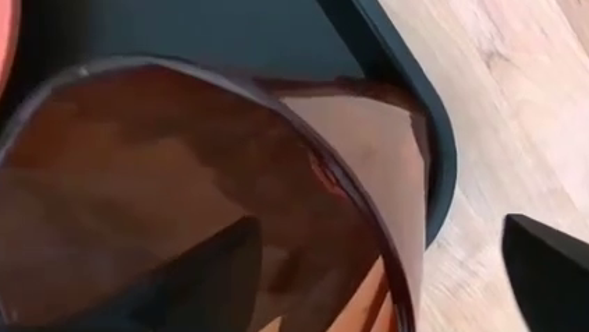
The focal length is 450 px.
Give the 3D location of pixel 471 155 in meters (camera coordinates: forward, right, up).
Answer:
(0.229, 0.093, 0.005)

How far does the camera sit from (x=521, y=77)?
22.1 cm

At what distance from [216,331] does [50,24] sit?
0.213 metres

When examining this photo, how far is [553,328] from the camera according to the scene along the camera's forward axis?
0.264ft

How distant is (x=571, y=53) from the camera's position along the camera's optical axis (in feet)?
0.709

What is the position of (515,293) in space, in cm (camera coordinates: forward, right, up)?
(9.5, 4.9, -2.8)

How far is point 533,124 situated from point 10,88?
0.888 feet

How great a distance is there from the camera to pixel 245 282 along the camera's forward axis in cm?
9.4

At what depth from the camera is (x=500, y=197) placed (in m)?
0.231

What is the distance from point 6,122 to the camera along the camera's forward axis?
0.804 feet

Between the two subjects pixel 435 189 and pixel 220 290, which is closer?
pixel 220 290

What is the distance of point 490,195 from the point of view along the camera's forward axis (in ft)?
0.759

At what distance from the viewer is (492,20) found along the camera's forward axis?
0.218 m

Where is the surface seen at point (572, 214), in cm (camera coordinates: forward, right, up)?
(22.8, 14.9, -2.6)

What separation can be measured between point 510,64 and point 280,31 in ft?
0.389

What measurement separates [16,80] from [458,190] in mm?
236

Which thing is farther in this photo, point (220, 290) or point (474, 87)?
point (474, 87)

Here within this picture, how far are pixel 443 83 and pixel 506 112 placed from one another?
36 mm

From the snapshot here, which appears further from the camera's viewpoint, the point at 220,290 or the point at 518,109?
the point at 518,109

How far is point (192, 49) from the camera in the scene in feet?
0.757

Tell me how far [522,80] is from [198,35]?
16.7 centimetres
